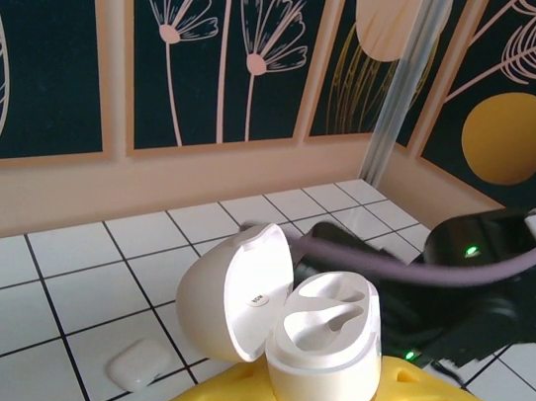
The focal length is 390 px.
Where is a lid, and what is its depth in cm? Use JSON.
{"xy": [233, 291], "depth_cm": 7.6}
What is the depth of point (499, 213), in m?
0.25
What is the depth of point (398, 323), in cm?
24.6
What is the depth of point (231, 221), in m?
0.69
